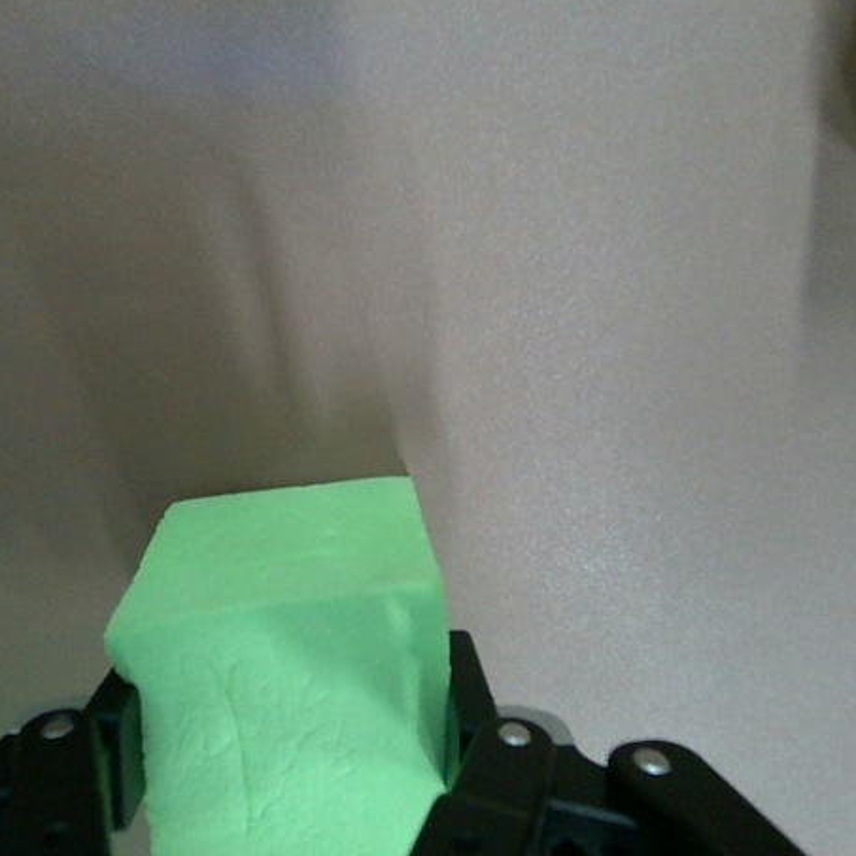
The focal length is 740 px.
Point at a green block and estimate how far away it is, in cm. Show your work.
Pixel: (276, 633)
Endpoints: (140, 694), (448, 660)
Span in the image = sqrt((448 - 140)^2 + (694 - 660)^2) = 310 px
True span: about 5.3 cm
Depth = focal length * true span / span in the image = 740 * 5.3 / 310 = 12.7 cm
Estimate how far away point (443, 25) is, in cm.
15.0
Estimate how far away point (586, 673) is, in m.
0.194
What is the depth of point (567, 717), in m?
0.198
